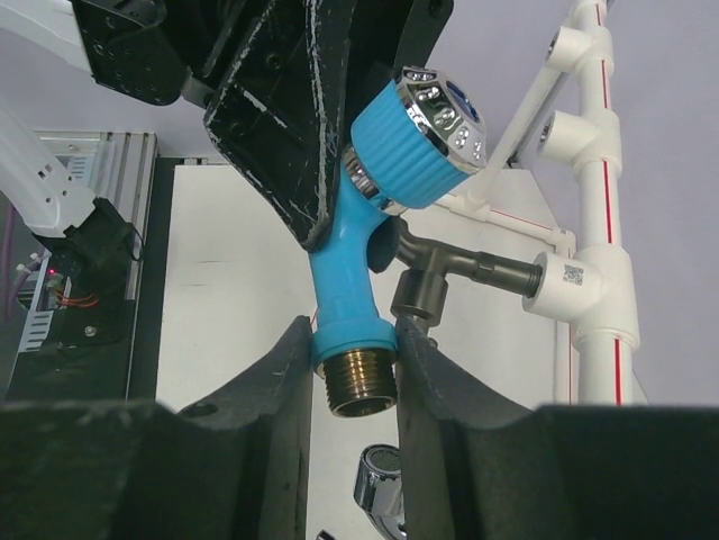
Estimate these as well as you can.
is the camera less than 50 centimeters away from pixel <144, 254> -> No
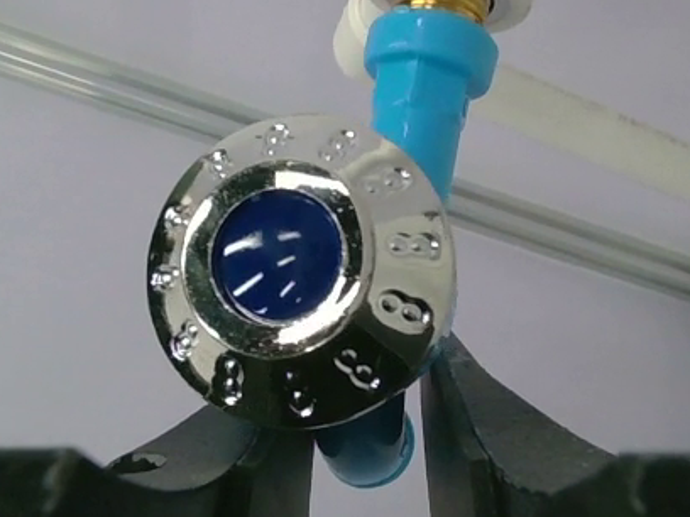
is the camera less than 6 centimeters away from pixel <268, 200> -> No
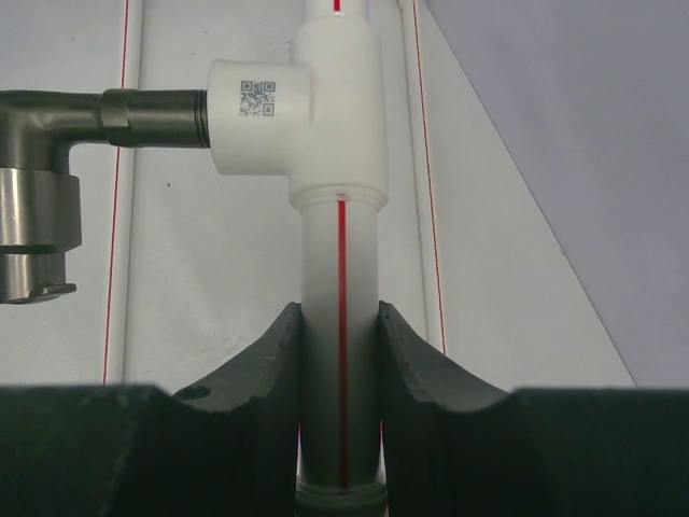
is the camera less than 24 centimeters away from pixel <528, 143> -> No
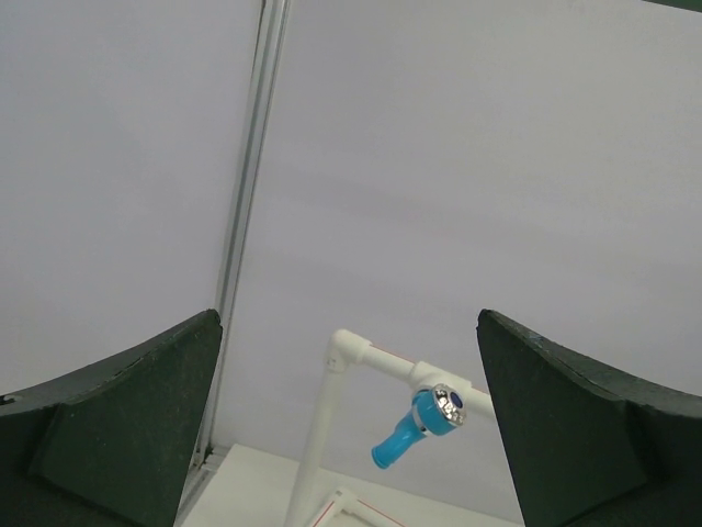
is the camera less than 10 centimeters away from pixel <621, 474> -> Yes
